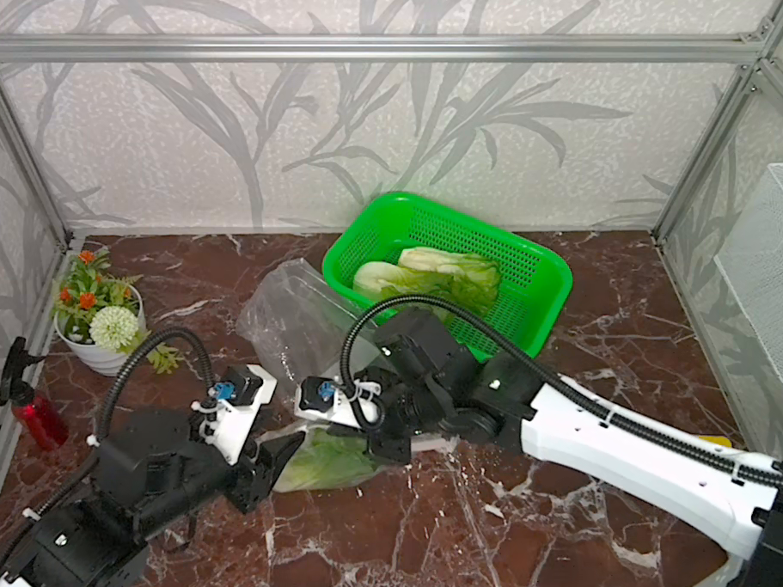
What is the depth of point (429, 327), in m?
0.59
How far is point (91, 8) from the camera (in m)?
0.93
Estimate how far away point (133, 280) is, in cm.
98.1
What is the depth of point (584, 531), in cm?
86.8
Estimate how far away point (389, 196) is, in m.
1.19
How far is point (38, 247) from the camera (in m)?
1.21
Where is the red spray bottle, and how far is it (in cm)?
(47, 429), 91.6 cm
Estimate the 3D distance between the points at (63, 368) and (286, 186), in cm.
50.3
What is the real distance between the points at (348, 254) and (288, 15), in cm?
39.6
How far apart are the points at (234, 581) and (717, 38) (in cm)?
105.1
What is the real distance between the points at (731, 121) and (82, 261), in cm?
105.5
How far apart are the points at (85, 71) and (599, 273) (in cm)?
95.3
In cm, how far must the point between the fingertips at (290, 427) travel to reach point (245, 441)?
10.5
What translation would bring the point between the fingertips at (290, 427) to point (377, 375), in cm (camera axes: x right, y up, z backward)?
9.7, 5.9, 0.2
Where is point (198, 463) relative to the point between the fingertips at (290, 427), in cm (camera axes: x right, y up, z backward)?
-8.1, -1.1, 10.6
